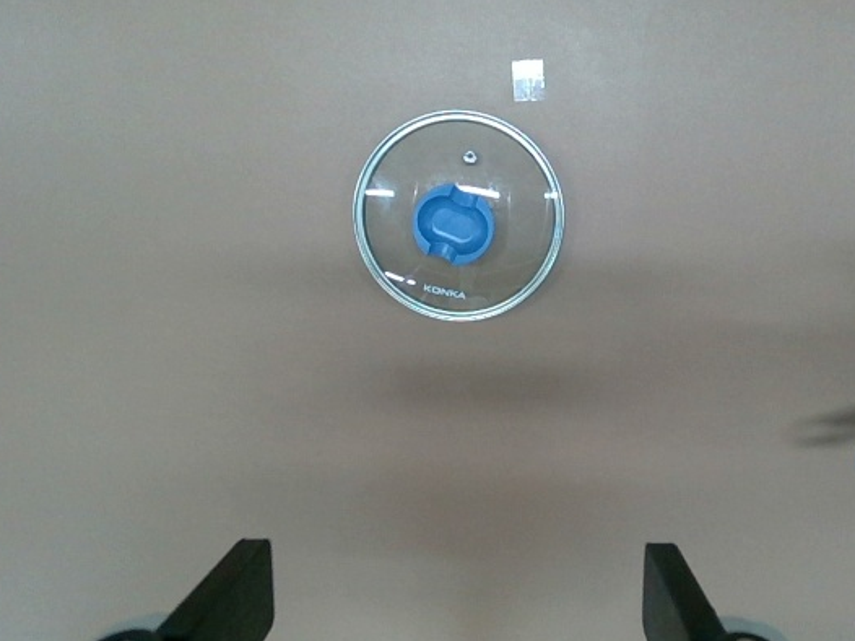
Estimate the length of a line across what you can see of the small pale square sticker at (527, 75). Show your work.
Real size ≈ 3.0 cm
Opposite edges: (527, 61), (529, 101)
Size in the image = √((529 - 527)² + (101 - 61)²) = 40 px
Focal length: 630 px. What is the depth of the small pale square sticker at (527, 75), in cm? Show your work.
Distance from the camera = focal length × real size / size in the image = 630 × 3.0 / 40 = 47.2 cm
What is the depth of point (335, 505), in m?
0.584
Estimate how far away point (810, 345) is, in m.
0.543
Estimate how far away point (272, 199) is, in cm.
51.1
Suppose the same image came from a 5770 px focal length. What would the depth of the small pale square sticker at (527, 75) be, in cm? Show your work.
Distance from the camera = focal length × real size / size in the image = 5770 × 3.0 / 40 = 432.8 cm
